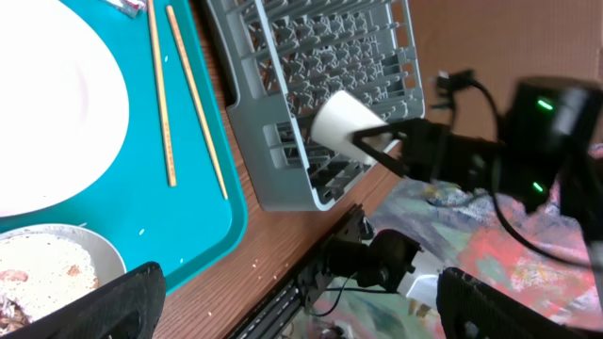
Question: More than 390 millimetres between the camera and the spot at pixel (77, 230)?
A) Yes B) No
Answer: B

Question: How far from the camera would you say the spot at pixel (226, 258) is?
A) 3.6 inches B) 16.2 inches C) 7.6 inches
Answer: B

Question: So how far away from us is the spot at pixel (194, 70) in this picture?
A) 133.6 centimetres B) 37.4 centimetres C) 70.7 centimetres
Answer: B

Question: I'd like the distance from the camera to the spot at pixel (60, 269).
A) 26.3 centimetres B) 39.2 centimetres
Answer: A

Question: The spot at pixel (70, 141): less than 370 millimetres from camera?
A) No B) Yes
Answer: B

